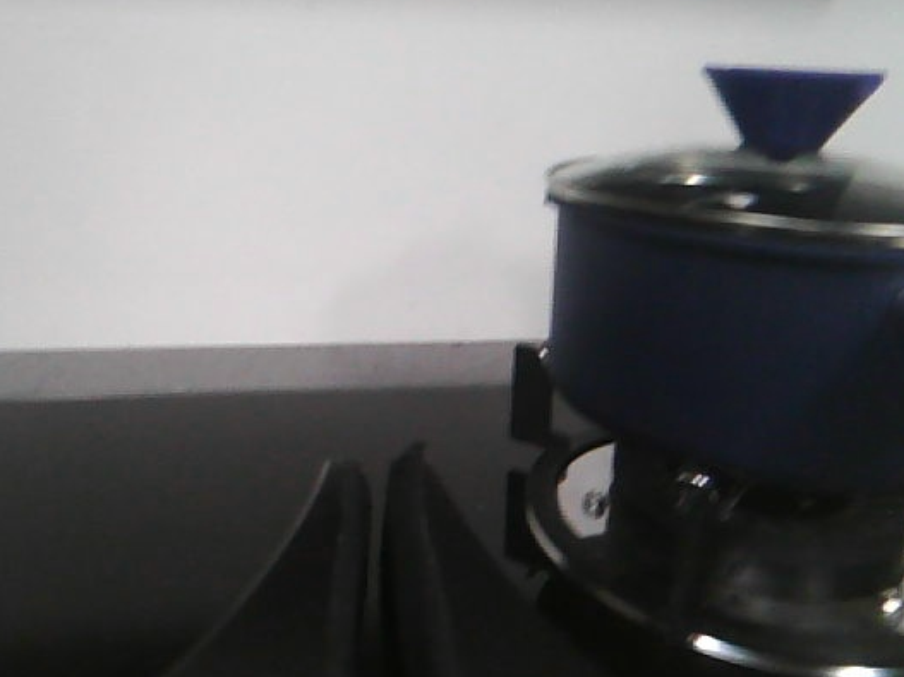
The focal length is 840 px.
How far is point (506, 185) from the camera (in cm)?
57.4
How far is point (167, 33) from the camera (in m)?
0.51
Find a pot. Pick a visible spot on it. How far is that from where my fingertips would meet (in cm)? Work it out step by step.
Where the fingertips would meet: pixel (375, 519), depth ≈ 11.6 cm
Pot: pixel (738, 329), depth ≈ 26.0 cm
Ahead = object depth - fingertip depth = 26.0 - 11.6 = 14.4 cm
Right of the fingertips ≈ 11.1 cm
Down from the fingertips ≈ -1.8 cm
Total distance = √(ahead² + right² + down²) = √(14.4² + 11.1² + (-1.8)²) = 18.3 cm
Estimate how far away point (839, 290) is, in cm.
24.5
